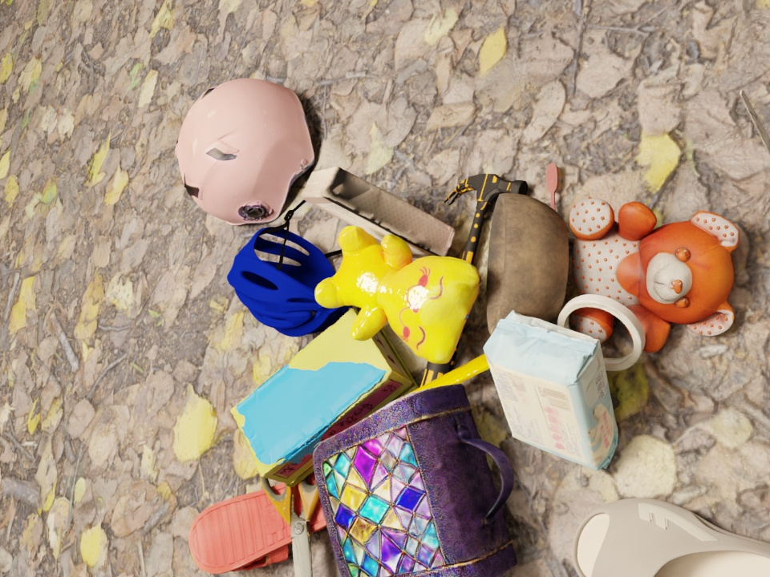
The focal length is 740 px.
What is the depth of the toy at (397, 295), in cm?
89.9
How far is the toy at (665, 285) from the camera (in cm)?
76.3
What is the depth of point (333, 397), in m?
0.923
